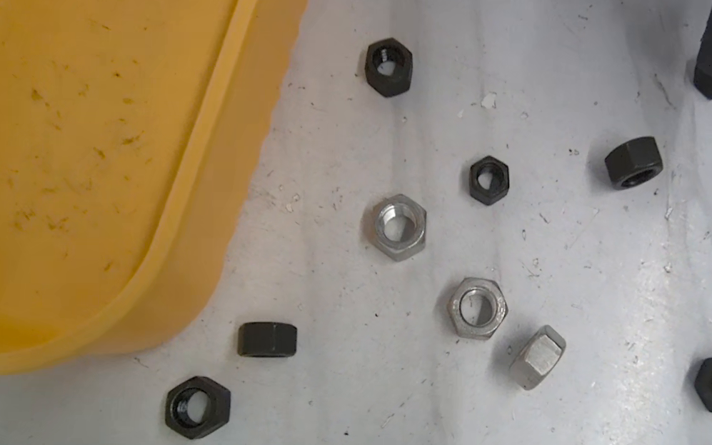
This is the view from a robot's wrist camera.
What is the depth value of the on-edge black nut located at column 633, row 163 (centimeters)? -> 19.6 centimeters.
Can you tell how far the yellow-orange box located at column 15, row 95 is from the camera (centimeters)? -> 25.1 centimeters.
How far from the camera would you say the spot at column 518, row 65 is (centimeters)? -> 23.9 centimeters.
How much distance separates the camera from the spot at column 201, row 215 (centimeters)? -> 17.7 centimeters.
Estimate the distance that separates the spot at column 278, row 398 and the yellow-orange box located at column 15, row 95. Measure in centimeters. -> 16.6 centimeters.
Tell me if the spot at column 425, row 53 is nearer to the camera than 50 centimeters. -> Yes.
